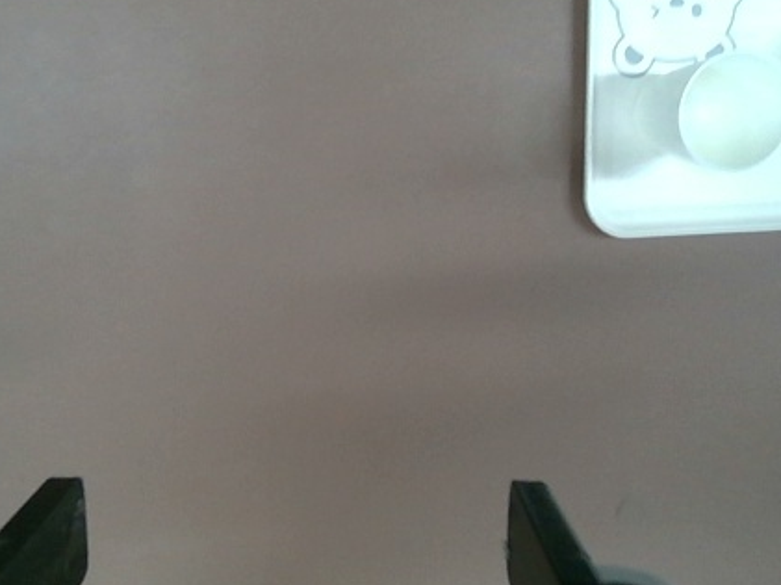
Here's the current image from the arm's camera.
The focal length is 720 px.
Before grasping the cup seen at (720, 114), does the gripper need to go left? no
In the wrist image, what vertical offset does the cup seen at (720, 114) have from the end effector's pointing axis? [centimetres] up by 12.3 centimeters
Camera distance of the cup seen at (720, 114)? [centimetres] approximately 47.5 centimeters
